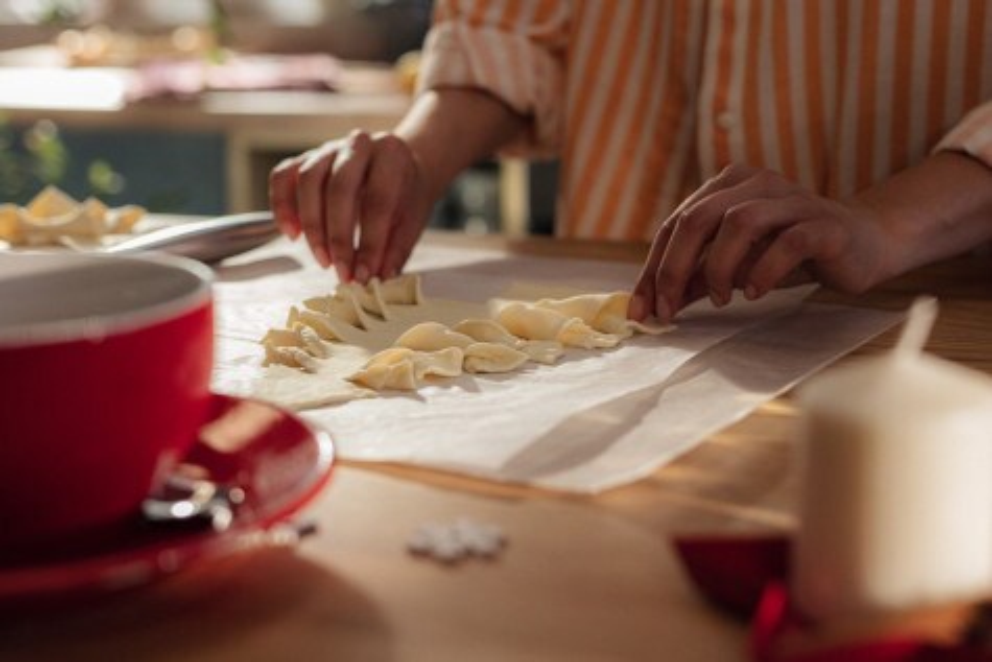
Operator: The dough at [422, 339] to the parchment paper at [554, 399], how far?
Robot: 0.4 feet
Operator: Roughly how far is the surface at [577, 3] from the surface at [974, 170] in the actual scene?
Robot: 1.6 feet
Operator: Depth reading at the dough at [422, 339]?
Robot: 4.2 feet
